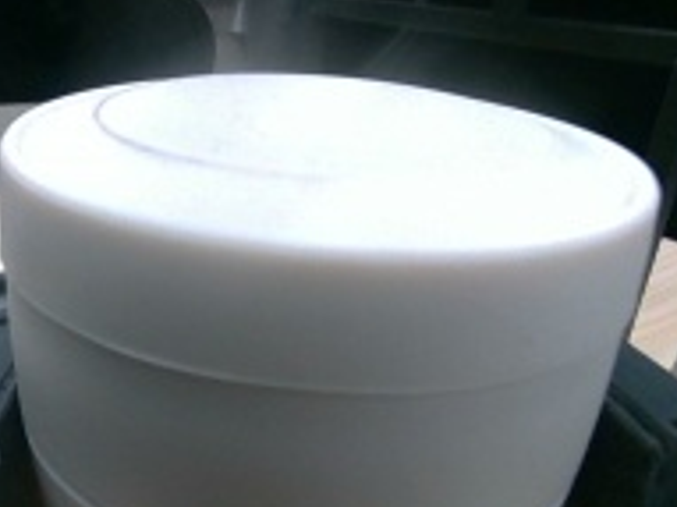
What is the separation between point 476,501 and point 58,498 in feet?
0.122

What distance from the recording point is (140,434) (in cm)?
5.8

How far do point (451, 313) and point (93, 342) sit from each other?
26 mm

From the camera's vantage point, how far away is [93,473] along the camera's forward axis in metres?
0.062

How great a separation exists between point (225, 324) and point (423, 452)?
0.059 ft

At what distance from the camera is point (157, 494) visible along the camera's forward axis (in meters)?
0.059

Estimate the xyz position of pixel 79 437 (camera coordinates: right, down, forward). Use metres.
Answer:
(-0.022, 0.015, 0.061)

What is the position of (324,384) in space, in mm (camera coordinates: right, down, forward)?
(-1, 9, 54)

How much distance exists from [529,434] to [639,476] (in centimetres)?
2.0

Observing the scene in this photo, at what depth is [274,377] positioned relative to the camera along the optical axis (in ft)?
0.175

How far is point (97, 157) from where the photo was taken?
60 millimetres

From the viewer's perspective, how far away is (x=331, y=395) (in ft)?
0.177

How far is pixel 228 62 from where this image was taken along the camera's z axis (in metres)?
1.820

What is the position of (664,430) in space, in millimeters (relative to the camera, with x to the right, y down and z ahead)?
(29, 16, 76)

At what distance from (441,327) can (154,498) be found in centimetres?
2.6

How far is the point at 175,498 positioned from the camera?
5.9cm

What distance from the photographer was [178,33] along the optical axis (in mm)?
1068
